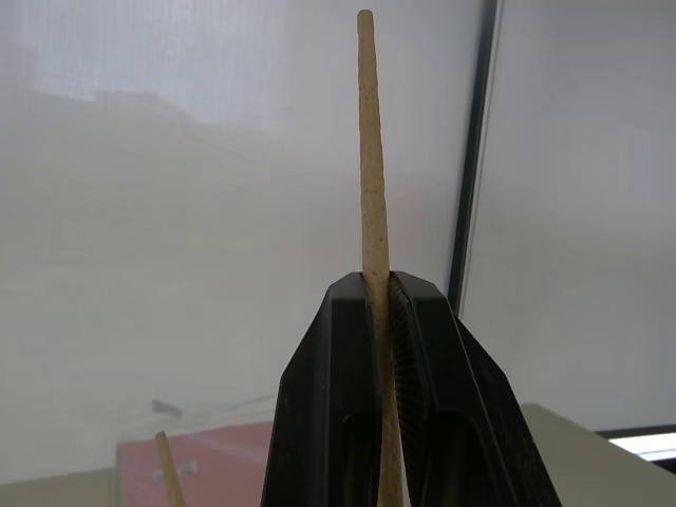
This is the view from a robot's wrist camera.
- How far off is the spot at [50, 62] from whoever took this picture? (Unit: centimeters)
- 52.5 centimeters
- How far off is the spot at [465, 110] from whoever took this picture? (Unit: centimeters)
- 74.3 centimeters
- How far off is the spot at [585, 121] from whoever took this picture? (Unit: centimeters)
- 79.5 centimeters
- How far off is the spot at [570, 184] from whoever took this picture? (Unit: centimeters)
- 80.4 centimeters
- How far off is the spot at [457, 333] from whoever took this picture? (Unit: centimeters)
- 7.0 centimeters
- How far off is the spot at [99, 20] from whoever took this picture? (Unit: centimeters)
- 53.7 centimeters
